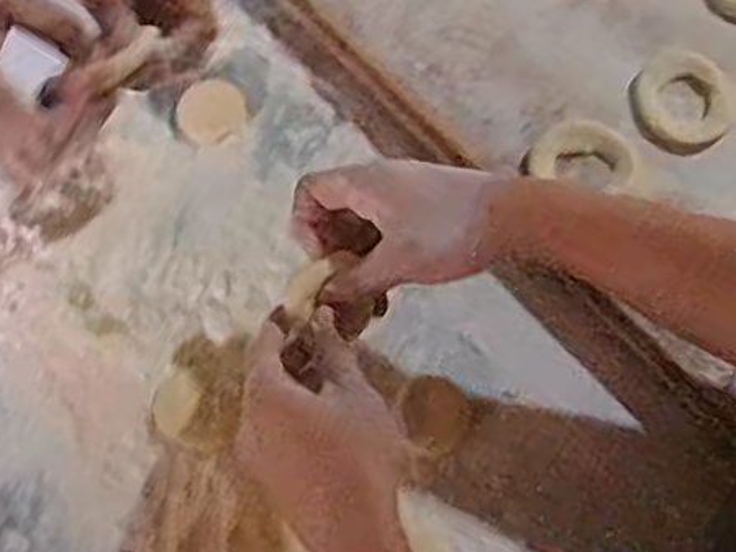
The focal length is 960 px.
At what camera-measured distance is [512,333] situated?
614mm

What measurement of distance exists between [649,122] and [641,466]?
8.82 inches

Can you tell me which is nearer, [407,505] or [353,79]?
[407,505]

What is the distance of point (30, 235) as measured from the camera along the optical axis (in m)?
0.635

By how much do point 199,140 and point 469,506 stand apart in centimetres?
31.5

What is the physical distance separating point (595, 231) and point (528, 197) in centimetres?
3.9

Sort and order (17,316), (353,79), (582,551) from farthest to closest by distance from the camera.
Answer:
(353,79), (17,316), (582,551)

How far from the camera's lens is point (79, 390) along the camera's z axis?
0.588 meters

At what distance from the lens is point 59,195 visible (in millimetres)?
642

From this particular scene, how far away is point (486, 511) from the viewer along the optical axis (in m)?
0.560

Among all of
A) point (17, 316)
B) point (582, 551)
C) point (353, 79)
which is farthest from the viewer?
point (353, 79)

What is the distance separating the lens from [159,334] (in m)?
0.601

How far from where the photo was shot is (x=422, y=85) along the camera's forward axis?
657 millimetres

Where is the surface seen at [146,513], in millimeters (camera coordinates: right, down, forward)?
(-129, 139, 564)

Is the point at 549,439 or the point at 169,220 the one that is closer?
the point at 549,439

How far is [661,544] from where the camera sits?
21.53 inches

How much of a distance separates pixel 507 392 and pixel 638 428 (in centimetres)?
8.1

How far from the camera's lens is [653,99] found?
2.078 feet

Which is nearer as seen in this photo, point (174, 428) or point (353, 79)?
point (174, 428)

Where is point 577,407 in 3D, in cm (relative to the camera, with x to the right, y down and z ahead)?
(12.9, 8.0, 58.7)

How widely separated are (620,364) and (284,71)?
319 millimetres

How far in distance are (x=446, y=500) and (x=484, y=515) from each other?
0.023 m

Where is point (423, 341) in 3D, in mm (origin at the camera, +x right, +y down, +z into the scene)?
(35, 41, 603)
